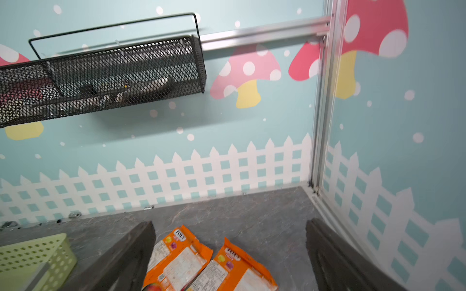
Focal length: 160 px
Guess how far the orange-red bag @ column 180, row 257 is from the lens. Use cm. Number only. 37.1
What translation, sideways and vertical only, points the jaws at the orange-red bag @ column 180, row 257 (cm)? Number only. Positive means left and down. [11.3, 29.9]
